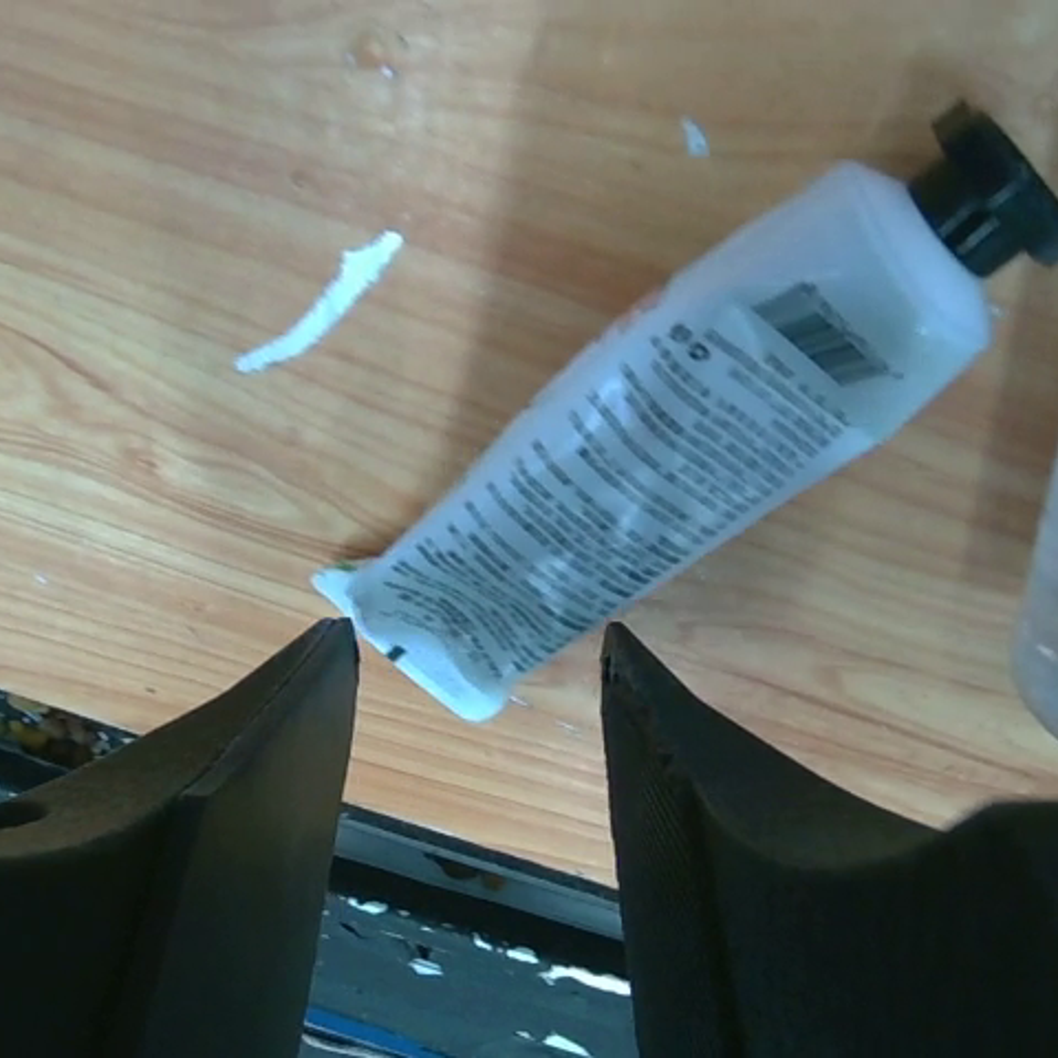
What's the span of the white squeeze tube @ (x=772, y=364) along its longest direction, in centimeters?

About 11.2 cm

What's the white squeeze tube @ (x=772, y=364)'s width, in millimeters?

About 31 mm

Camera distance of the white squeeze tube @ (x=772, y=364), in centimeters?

About 10.5 cm

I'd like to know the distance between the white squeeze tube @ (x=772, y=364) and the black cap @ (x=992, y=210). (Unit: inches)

About 1.0 in

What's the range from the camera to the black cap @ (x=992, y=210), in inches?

About 3.8 in

